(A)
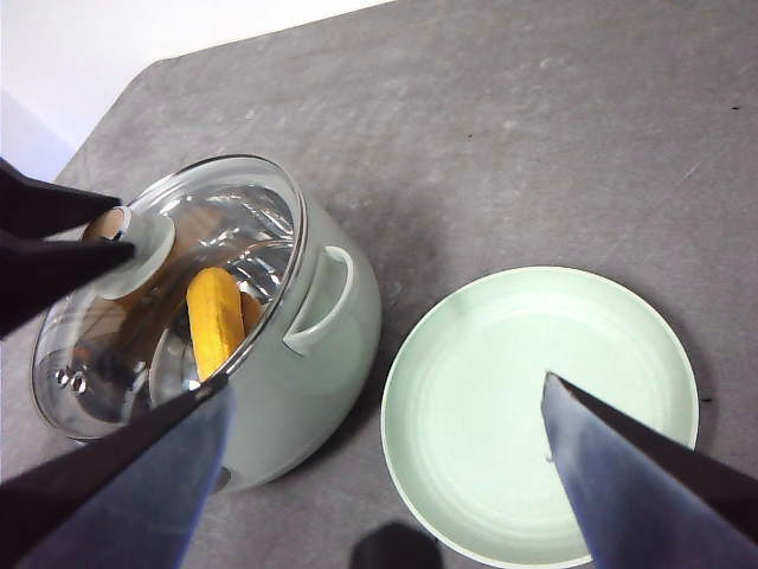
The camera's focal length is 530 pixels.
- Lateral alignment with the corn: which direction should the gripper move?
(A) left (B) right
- (A) left
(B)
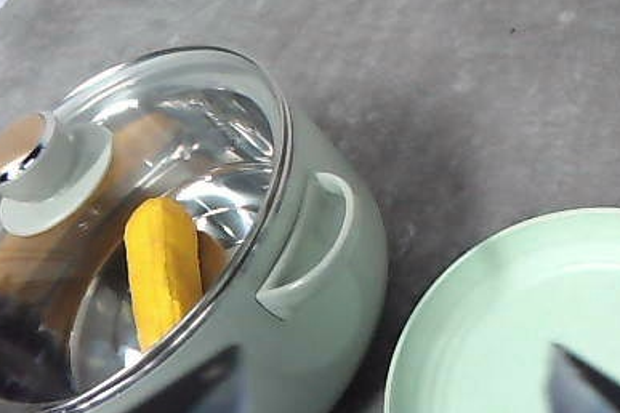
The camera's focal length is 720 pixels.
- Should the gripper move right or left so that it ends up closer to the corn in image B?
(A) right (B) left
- (B) left
